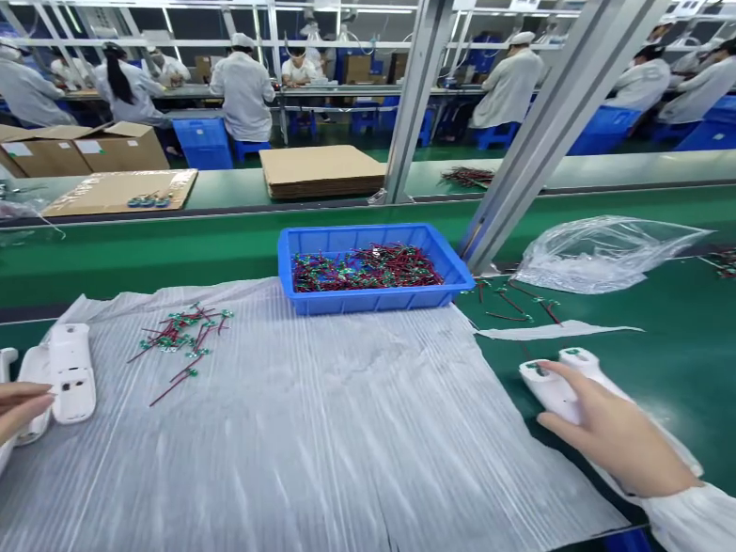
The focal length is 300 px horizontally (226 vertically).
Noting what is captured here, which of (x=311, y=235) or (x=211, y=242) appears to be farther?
(x=211, y=242)

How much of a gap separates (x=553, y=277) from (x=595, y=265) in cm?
6.3

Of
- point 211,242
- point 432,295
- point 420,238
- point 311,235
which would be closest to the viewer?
point 432,295

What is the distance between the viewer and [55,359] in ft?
0.92

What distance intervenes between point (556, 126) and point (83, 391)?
0.60 metres

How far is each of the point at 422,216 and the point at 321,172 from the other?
302mm

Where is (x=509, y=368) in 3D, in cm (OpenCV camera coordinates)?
(15.9, 14.2, 37.4)

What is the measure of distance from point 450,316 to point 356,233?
216 millimetres

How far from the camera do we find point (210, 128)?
7.526 feet

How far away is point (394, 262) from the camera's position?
1.584 feet

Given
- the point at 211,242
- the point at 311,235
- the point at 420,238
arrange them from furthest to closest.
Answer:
the point at 211,242
the point at 420,238
the point at 311,235

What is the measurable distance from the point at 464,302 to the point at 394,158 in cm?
43.5

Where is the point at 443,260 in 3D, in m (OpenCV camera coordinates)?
(0.106, -0.030, 0.456)

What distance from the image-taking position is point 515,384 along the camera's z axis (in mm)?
360

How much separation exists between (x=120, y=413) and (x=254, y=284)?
241 mm

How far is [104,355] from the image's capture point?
314 millimetres

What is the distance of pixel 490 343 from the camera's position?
39.9 cm

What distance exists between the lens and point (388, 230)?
1.609 ft

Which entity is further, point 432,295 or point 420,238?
point 420,238

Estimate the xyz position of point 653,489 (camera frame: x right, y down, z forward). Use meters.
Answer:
(0.199, 0.202, 0.248)

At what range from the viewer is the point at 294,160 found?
2.591 ft

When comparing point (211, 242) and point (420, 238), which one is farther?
point (211, 242)

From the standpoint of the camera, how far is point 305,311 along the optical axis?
398 millimetres
